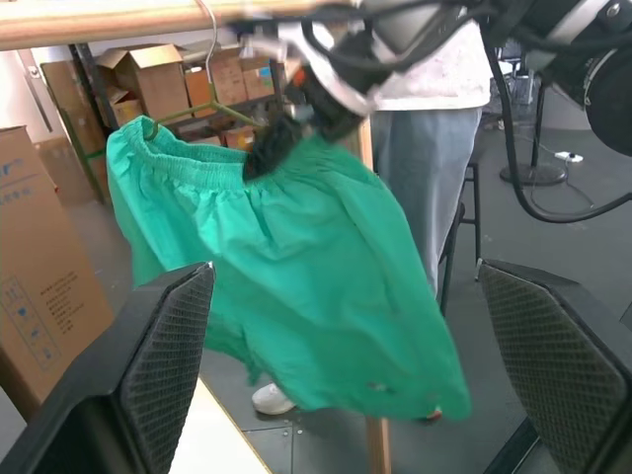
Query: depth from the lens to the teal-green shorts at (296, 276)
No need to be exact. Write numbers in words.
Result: forty-one centimetres
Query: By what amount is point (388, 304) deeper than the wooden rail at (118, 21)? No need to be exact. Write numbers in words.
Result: eight centimetres
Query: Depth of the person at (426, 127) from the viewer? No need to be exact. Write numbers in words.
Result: ninety-one centimetres
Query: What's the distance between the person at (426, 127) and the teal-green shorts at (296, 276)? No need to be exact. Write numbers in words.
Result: sixty-four centimetres
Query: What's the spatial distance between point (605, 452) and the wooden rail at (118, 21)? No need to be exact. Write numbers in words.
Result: thirty-eight centimetres
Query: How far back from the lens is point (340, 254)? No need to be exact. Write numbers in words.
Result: thirty-nine centimetres
